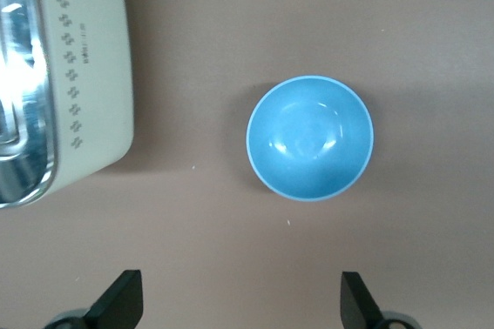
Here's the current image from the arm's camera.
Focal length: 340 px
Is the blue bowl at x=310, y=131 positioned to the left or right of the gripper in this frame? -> right
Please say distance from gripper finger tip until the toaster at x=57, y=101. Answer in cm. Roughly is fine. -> 19 cm
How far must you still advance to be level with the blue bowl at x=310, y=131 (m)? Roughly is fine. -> 0.24 m
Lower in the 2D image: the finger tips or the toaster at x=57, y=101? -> the finger tips
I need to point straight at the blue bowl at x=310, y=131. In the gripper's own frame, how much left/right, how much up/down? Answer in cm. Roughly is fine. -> 7 cm right, 8 cm up
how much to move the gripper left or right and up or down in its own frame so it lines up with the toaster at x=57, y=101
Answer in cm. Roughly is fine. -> 14 cm left, 10 cm up
